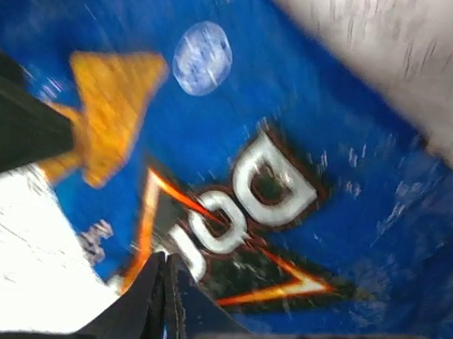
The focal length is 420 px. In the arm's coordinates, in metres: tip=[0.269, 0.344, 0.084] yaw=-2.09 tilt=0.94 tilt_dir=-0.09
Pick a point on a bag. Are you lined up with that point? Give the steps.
Bag: at (234, 151)
Spot straight below the gripper: (218, 247)
Gap right in the picture: about 0.007 m
Gap up in the picture: about 0.043 m
Picture right, in the arm's axes = (cos(yaw), sin(yaw)) = (cos(-2.09), sin(-2.09)) = (-0.496, -0.868)
Picture up, in the arm's axes = (-sin(yaw), cos(yaw)) = (0.868, -0.496)
Move = gap right * picture right + gap up * picture up = 0.007 * (-0.496, -0.868) + 0.043 * (0.868, -0.496) = (0.034, -0.027) m
New position = tip + move = (0.269, 0.344) + (0.034, -0.027) = (0.303, 0.317) m
Distance to move = sqrt(0.034^2 + (-0.027)^2) = 0.043 m
Lined up (within 0.02 m)? 0.043 >= 0.02, so no
